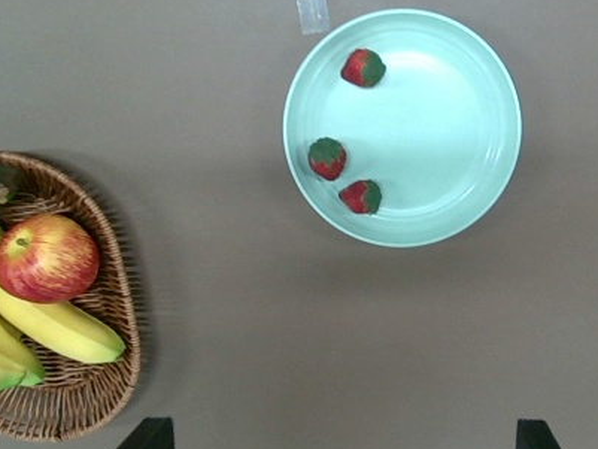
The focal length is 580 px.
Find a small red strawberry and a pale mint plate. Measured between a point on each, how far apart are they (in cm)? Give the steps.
Small red strawberry: pixel (364, 67), depth ≈ 45.9 cm
Pale mint plate: pixel (433, 132), depth ≈ 50.0 cm
Difference in the image plane ≈ 7.4 cm
Depth difference = 50.0 − 45.9 = 4.1 cm
Distance = √(difference in the image plane² + depth difference²) = √(7.4² + 4.1²) = 8.5 cm
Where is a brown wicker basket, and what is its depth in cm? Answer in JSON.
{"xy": [78, 399], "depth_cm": 55.6}
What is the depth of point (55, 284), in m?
0.465
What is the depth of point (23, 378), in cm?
49.5
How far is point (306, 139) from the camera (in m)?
0.495
